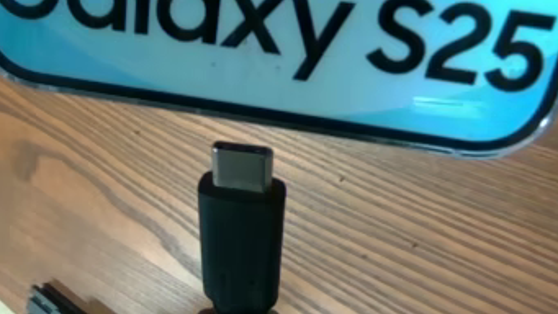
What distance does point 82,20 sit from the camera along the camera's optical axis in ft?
0.19

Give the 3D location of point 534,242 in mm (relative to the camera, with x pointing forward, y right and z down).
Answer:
(308, 142, 48)

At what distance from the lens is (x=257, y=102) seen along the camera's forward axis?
0.202 ft

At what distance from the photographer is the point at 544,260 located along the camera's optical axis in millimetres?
305

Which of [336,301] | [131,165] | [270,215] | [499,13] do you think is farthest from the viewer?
[131,165]

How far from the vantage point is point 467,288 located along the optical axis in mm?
325

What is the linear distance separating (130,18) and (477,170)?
29.7 cm

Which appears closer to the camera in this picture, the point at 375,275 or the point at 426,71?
the point at 426,71

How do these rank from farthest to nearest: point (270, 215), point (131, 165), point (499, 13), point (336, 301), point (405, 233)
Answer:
point (131, 165)
point (336, 301)
point (405, 233)
point (270, 215)
point (499, 13)

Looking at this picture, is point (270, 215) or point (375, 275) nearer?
point (270, 215)

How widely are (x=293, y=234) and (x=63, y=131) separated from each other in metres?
0.28

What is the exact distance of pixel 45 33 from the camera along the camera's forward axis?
2.35 inches

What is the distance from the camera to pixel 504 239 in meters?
0.32

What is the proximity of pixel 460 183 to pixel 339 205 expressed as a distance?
0.08 metres

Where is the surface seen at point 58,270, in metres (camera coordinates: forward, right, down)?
(0.522, -0.222, 0.114)

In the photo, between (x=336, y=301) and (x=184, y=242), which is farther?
(x=184, y=242)

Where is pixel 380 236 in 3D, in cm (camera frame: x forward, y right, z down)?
(35.3, 6.5, 5.1)

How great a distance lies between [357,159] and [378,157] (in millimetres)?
15

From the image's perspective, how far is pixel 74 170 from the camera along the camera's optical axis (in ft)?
1.68

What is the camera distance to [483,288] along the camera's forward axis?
0.32m

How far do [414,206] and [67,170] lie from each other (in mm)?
344

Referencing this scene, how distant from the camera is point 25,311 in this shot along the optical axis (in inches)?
21.48

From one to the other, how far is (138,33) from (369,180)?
309 millimetres
